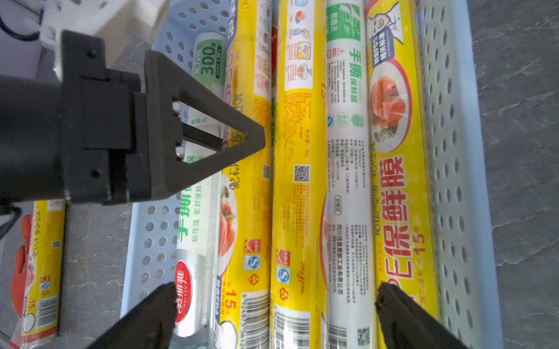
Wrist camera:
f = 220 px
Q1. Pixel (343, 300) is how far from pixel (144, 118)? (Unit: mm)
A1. The distance is about 161 mm.

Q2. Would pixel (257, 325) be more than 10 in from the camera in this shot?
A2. nope

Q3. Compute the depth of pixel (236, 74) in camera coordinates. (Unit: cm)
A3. About 17.3 cm from the camera.

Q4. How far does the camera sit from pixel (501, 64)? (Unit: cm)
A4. Approximately 17.8 cm.

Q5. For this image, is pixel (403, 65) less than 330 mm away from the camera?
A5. yep

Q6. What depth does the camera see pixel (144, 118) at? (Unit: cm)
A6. Its depth is about 10.4 cm.

